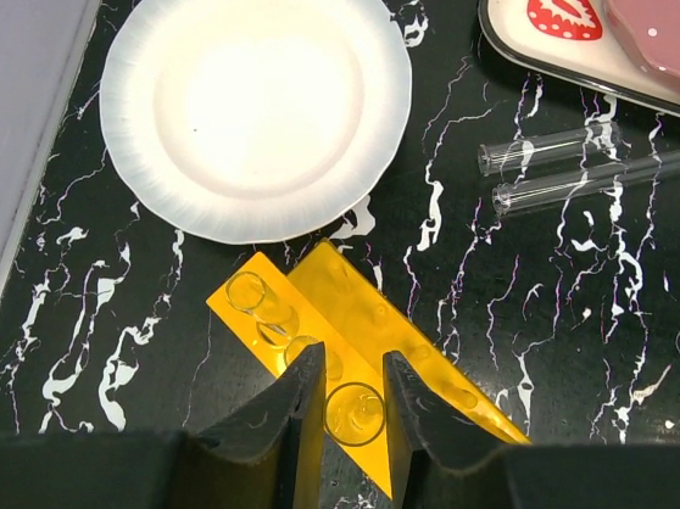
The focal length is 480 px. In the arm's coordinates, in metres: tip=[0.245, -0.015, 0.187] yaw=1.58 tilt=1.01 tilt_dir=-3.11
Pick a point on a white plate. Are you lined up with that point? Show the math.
White plate: pixel (254, 116)
Going straight down, the gripper lands at: (365, 361)
Error right in the picture ~ -0.084 m
Error up in the picture ~ 0.173 m
Picture right, in the arm's axes = (cos(yaw), sin(yaw)) = (cos(1.58), sin(1.58)) = (-0.009, 1.000)
Picture up, in the arm's axes = (-sin(yaw), cos(yaw)) = (-1.000, -0.009)
Move = error right * picture right + error up * picture up = -0.084 * (-0.009, 1.000) + 0.173 * (-1.000, -0.009) = (-0.172, -0.086) m
Goal = tip + move = (0.245, -0.015) + (-0.172, -0.086) = (0.073, -0.101) m
Distance to move = sqrt((-0.172)**2 + (-0.086)**2) = 0.192 m
Lined up (within 0.02 m)? 0.192 >= 0.02, so no
